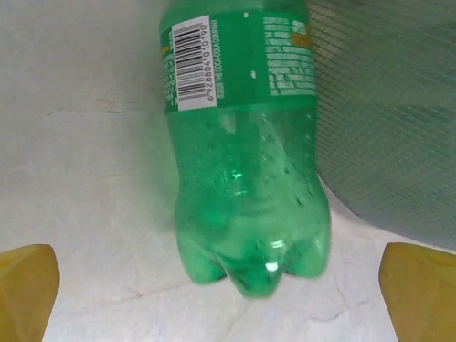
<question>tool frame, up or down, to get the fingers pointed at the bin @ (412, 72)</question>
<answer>Up.</answer>
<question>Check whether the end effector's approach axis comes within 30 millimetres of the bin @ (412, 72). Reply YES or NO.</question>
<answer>NO.</answer>
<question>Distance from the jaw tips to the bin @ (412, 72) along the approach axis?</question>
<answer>5.0 centimetres.</answer>
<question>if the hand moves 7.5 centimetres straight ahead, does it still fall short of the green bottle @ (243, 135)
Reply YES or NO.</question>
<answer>NO.</answer>
